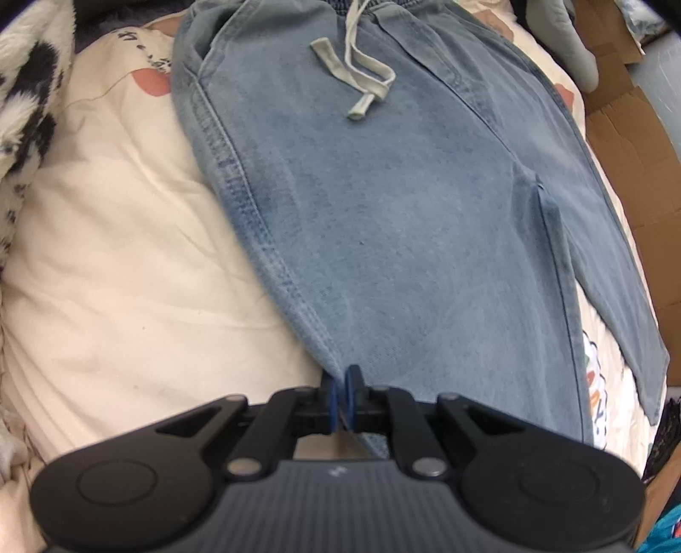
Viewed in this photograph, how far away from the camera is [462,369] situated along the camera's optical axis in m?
0.209

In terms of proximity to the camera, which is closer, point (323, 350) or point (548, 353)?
point (323, 350)

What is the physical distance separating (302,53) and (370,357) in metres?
0.239

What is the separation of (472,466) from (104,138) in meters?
0.244

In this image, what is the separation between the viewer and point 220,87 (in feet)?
0.534

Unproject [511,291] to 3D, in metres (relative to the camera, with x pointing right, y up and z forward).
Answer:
(0.145, 0.012, 0.238)

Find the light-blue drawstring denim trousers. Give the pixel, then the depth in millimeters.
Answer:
(404, 204), 212 millimeters

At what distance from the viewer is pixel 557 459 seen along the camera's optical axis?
0.056 metres

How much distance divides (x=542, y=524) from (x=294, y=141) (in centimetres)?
22.2

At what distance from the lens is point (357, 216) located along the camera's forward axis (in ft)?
0.648

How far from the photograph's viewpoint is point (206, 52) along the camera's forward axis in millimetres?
156

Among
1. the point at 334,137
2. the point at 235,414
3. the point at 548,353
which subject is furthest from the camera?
the point at 548,353

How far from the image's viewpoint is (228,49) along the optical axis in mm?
168

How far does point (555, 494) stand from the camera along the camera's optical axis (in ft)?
0.150

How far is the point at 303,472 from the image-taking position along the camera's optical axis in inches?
2.42

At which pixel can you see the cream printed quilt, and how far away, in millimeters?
[119, 255], 143 millimeters

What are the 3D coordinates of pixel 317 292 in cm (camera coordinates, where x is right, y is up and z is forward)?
(-1.2, 0.8, 17.9)

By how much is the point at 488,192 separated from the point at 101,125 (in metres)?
0.307

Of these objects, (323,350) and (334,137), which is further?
(334,137)
